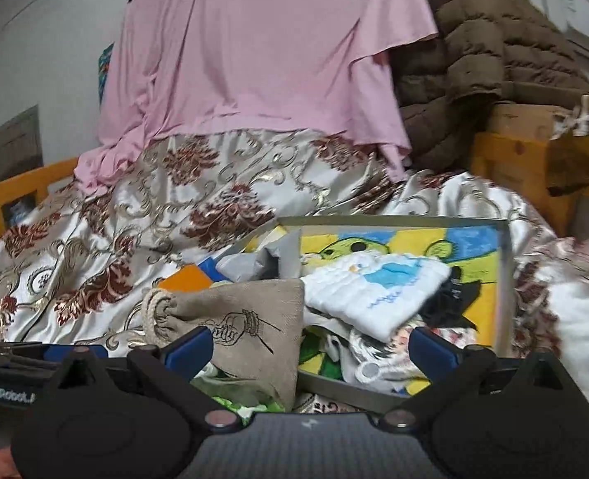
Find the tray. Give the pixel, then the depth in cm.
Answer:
(504, 282), 23.5 cm

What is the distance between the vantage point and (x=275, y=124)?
2.492 ft

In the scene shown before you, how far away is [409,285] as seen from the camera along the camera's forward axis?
0.750 feet

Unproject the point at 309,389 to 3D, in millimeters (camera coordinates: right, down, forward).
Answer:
(9, 104, 195)

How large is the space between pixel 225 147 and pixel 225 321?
57.7 centimetres

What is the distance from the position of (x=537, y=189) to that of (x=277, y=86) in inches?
32.66

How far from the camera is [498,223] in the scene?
0.963 feet

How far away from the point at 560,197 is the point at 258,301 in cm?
41.8

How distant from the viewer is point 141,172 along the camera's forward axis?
0.692 metres

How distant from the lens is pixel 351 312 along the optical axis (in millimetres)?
216

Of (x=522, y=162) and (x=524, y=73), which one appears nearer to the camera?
(x=522, y=162)

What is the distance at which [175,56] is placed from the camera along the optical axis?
3.002ft

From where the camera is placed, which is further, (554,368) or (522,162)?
(522,162)

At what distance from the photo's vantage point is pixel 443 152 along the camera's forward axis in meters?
0.607

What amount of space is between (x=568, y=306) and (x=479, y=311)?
0.082m

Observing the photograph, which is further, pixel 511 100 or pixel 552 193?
pixel 511 100

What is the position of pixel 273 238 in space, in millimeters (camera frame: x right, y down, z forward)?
(-33, -1, 471)

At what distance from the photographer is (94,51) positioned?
97.4 cm
